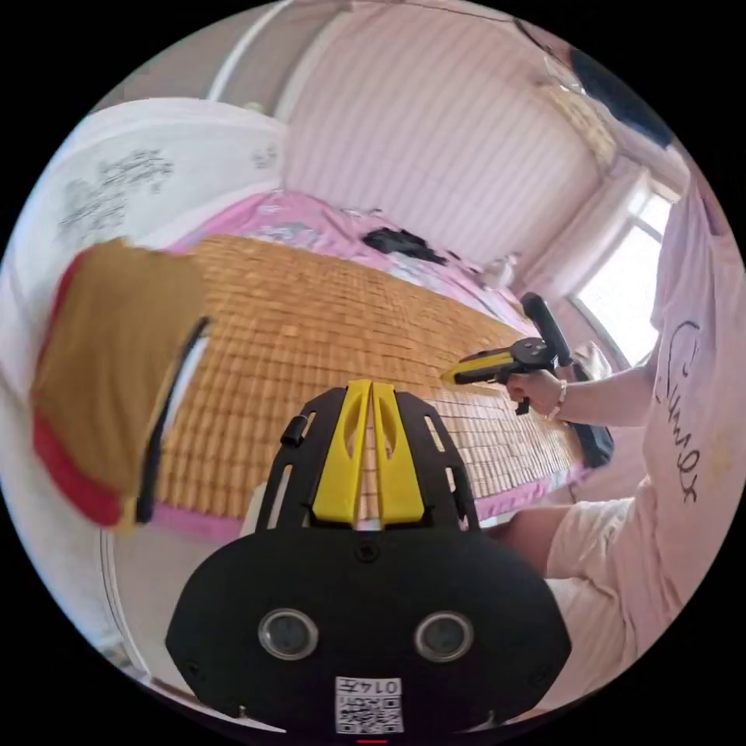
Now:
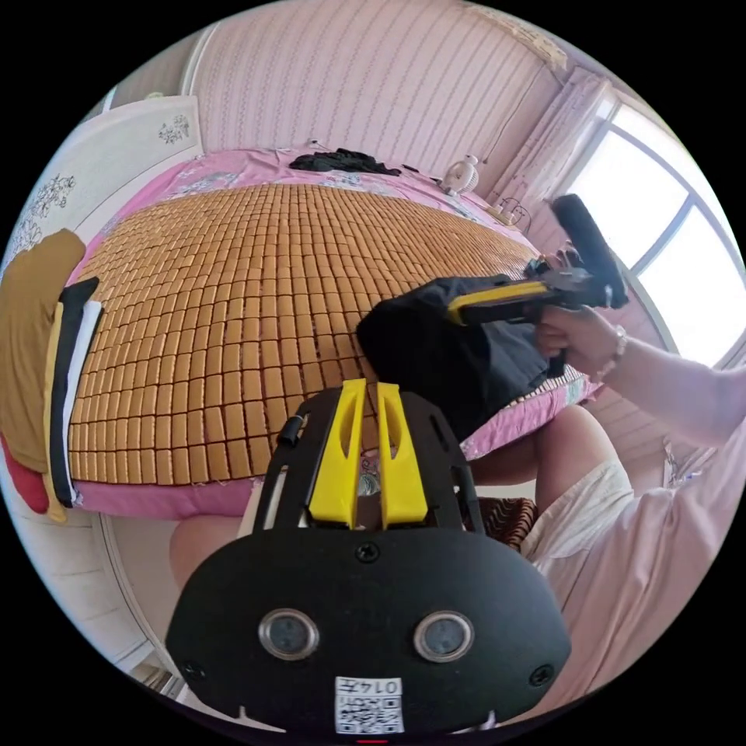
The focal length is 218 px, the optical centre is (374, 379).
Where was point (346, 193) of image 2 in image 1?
[408, 286]
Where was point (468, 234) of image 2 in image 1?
[496, 337]
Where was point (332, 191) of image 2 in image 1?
[397, 283]
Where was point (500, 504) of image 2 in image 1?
hidden
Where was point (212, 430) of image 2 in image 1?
hidden
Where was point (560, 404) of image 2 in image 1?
[545, 490]
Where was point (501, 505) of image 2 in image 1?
hidden
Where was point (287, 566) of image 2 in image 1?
on the gripper
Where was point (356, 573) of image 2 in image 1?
on the gripper
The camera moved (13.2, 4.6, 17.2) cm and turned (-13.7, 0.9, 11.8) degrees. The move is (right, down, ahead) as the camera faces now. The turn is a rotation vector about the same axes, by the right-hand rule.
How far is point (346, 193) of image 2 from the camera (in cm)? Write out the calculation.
Same point in image 1: (408, 286)
Lens distortion: too large to triangulate
Depth ≈ 63.0 cm
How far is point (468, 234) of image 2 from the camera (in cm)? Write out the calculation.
Same point in image 1: (496, 337)
Lens distortion: too large to triangulate
Depth ≈ 75.3 cm
